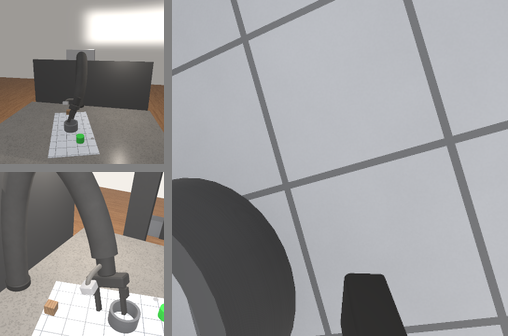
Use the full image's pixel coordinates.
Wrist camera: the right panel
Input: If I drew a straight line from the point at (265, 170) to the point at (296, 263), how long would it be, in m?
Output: Around 0.038 metres, point to point.
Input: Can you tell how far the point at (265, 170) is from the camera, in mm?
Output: It's about 137 millimetres away.
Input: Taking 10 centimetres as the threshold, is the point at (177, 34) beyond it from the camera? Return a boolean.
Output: True
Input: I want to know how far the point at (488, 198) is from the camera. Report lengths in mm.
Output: The camera is 120 millimetres from the point at (488, 198).
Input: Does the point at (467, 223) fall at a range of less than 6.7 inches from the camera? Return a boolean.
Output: True
